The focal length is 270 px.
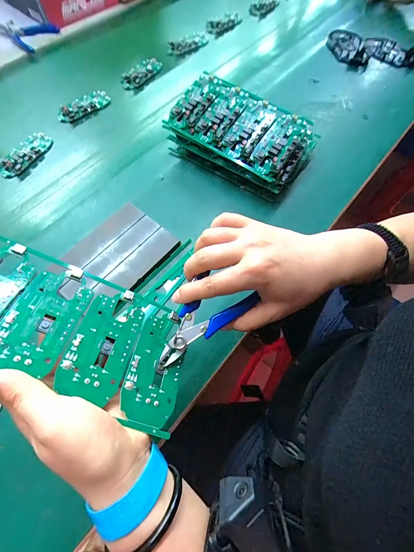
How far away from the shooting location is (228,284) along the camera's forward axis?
0.219 m

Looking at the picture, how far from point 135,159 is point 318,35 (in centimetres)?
51.5

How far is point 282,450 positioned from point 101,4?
89.4 cm

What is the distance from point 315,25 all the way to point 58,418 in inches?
32.39

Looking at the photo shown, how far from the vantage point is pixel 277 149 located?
0.372 metres

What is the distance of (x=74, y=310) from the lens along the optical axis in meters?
0.223

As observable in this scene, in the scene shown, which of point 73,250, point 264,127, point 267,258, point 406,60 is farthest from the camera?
point 406,60

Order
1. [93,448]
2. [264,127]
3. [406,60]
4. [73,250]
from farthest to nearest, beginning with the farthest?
[406,60] → [264,127] → [73,250] → [93,448]

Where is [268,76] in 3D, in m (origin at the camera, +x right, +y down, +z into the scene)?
(0.120, -0.389, 0.532)

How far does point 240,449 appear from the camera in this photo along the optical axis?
414mm

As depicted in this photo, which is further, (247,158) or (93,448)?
(247,158)

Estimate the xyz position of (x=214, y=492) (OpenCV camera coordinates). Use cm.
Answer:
(1.0, 30.0, 37.8)

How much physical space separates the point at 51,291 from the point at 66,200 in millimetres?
236

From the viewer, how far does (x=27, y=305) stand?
208mm

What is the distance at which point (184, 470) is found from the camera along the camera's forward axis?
0.396m

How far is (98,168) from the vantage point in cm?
43.4

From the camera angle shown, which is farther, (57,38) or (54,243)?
(57,38)

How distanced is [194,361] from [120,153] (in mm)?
358

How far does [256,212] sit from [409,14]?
0.587 metres

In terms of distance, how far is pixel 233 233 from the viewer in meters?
0.238

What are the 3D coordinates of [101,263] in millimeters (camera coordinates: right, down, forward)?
(-134, -16, 346)

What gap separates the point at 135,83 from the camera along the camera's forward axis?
505mm
